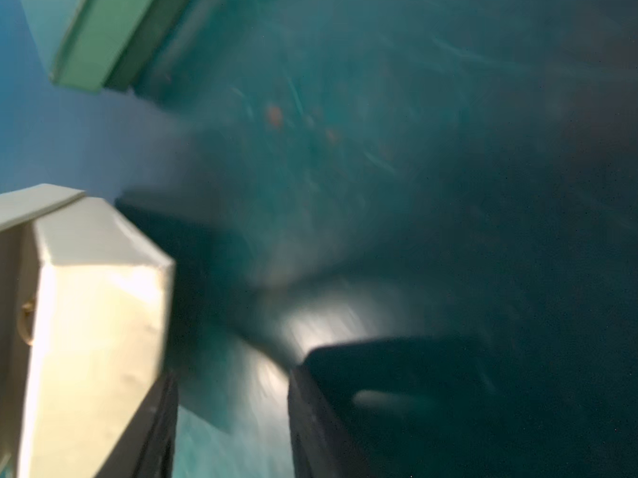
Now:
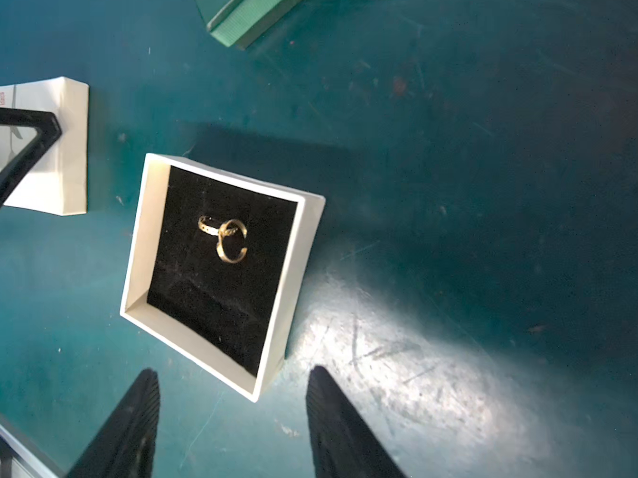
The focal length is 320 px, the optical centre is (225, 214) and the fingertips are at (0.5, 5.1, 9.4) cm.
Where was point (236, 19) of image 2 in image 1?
[79, 64]
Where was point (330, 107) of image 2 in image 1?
[205, 152]
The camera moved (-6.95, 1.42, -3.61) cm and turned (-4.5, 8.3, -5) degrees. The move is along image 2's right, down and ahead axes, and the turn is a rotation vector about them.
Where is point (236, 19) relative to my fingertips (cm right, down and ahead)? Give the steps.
Same point in image 1: (79, 64)
Lens distortion: small
With the camera's turn undone = (79, 64) rotated by (4.5, -8.3, 5) degrees = (27, 2)
Disparity in x = 27 - 236 = -209 px
Pixels from centre = 27 - 225 = -198 px
Depth = (focal length · move right - pixels from centre · move ahead) / disparity = (320 · (-6.95) - (-198) · (-3.61)) / (-209) = (-2224 - 714.78) / (-209) = -2938.78 / (-209) = 14.1 cm
Right of the camera ≈ 0.5 cm
Down from the camera ≈ -8.0 cm
From the fingertips = (right, down, depth) - fingertips = (0.5, -8.0, 14.1) - (0.5, 5.1, 9.4) = (0.0, -13.1, 4.7) cm
Between the fingers? no
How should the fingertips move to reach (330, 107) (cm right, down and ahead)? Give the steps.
Same point in image 1: (205, 152)
Lens distortion: small
With the camera's turn undone = (205, 152) rotated by (4.5, -8.3, 5) degrees = (164, 120)
Disparity in x = 164 - 330 = -166 px
Pixels from centre = 164 - 225 = -61 px
Depth = (focal length · move right - pixels from centre · move ahead) / disparity = (320 · (-6.95) - (-61) · (-3.61)) / (-166) = (-2224 - 220.21) / (-166) = -2444.21 / (-166) = 14.7 cm
Right of the camera ≈ 4.8 cm
Down from the camera ≈ -4.6 cm
From the fingertips = (right, down, depth) - fingertips = (4.8, -4.6, 14.7) - (0.5, 5.1, 9.4) = (4.3, -9.7, 5.3) cm
Between the fingers? no
